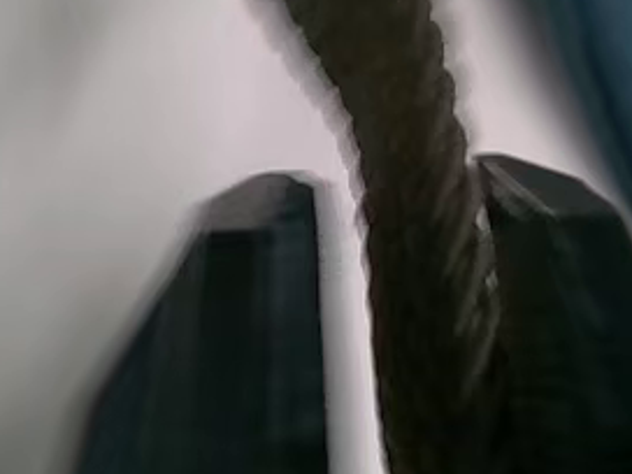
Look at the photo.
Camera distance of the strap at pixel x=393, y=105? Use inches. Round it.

3 in

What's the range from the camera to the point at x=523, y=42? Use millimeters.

216 mm

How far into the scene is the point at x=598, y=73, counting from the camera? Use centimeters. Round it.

22 cm

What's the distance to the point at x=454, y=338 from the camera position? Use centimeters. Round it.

8 cm

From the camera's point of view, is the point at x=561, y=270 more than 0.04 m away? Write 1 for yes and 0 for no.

1

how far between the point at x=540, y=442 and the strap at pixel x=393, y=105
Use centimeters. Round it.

3 cm

